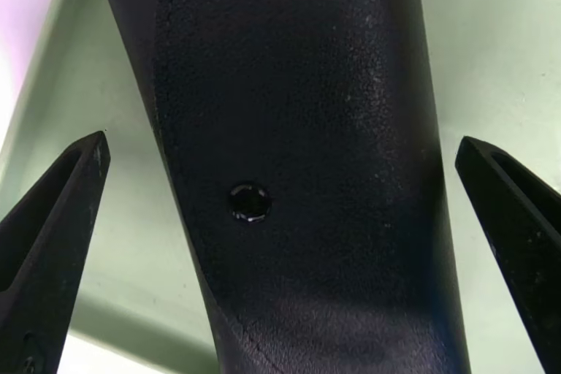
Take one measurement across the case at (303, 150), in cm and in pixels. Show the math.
True size ≈ 6.4 cm
Edge pixels: (166, 169), (438, 132)
Size in the image = √((438 − 166)² + (169 − 132)²) = 275 px
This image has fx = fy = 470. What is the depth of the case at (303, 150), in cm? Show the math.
Depth = focal length × true size / size in the image = 470 × 6.4 / 275 = 10.9 cm
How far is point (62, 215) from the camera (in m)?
0.090
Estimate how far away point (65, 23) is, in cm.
13.3
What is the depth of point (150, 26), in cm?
10.1
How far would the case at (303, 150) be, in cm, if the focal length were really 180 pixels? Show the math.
Depth = focal length × true size / size in the image = 180 × 6.4 / 275 = 4.2 cm
